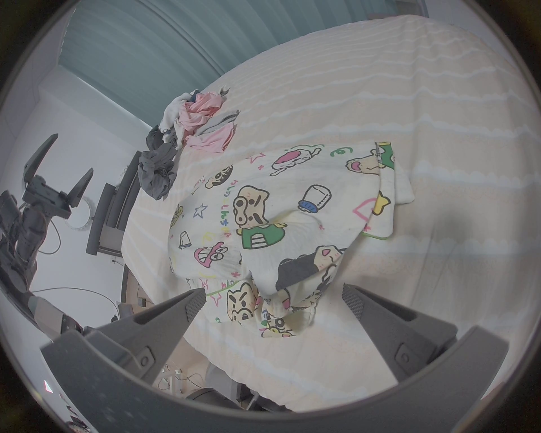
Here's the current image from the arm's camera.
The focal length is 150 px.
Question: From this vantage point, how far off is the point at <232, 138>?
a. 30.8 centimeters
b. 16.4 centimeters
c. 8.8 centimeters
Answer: a. 30.8 centimeters

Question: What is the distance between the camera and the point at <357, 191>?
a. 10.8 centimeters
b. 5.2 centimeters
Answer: a. 10.8 centimeters

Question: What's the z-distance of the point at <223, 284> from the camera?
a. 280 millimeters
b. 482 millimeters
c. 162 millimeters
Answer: c. 162 millimeters

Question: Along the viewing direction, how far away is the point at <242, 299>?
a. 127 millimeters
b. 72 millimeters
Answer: a. 127 millimeters

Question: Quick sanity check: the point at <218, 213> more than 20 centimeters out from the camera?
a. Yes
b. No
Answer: b. No

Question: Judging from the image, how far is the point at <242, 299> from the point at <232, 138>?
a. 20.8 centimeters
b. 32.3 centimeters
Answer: b. 32.3 centimeters

